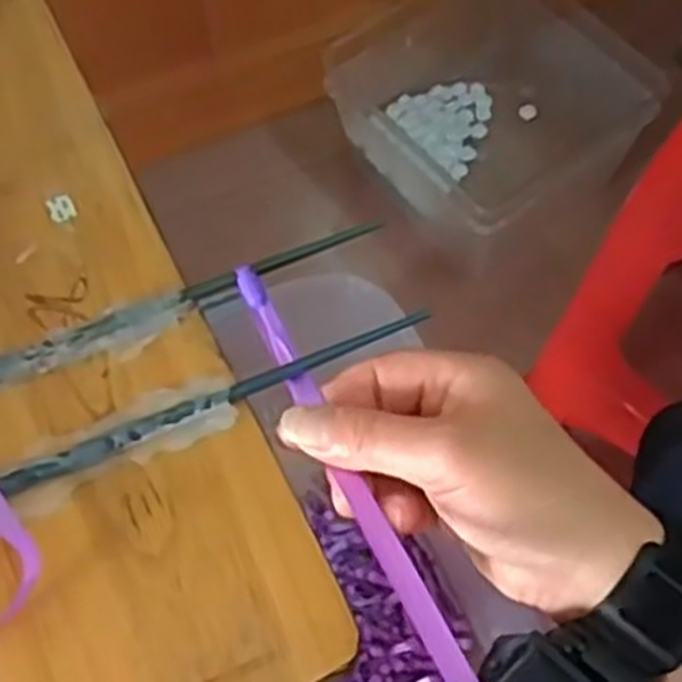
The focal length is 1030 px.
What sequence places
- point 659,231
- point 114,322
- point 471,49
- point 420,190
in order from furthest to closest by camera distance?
point 471,49, point 420,190, point 659,231, point 114,322

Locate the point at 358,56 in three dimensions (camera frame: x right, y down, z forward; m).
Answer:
(0.023, -0.330, 1.262)

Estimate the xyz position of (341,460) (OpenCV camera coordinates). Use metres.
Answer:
(0.000, 0.044, 0.375)

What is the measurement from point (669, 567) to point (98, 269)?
10.03 inches

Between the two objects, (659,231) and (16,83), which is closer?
(16,83)

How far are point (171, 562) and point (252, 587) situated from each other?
0.103 feet

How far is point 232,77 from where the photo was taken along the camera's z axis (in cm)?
125.6

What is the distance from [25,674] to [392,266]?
1.089m

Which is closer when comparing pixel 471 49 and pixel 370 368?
pixel 370 368

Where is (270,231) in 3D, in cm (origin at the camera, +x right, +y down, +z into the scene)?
(-8.8, -13.6, 134.4)

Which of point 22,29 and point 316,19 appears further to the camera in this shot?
point 316,19

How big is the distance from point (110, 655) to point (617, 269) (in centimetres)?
66.1

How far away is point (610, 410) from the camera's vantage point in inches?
40.71

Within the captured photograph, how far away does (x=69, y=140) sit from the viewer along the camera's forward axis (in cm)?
47.4

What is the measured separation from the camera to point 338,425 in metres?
0.375

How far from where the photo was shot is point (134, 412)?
0.398 meters

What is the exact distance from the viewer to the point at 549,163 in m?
1.313

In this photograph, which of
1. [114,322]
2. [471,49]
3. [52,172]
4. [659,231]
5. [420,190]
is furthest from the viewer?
[471,49]

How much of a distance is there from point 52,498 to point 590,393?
0.752m

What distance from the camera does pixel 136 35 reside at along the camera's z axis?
45.58 inches

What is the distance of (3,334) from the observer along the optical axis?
0.418m

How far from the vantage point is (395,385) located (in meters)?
0.391

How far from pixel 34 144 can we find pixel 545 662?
1.020 feet
